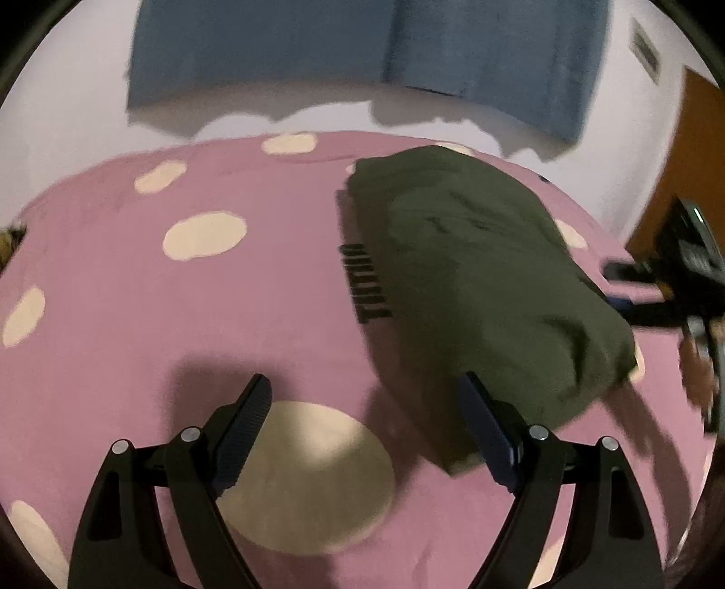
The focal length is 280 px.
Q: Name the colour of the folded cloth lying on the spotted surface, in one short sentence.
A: The folded cloth is dark olive green.
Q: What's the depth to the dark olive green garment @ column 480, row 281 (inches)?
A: It's 6.0 in away.
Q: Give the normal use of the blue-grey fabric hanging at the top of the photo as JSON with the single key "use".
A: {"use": "covering a window to block light and give privacy"}
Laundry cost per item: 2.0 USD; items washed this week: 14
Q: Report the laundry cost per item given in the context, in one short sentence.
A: The laundry cost per item is 2.0 USD.
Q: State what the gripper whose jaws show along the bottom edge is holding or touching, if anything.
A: The gripper at the bottom edge isn't holding anything; its jaws are open and empty.
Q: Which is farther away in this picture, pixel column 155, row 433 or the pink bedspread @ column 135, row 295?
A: That would be the pink bedspread @ column 135, row 295.
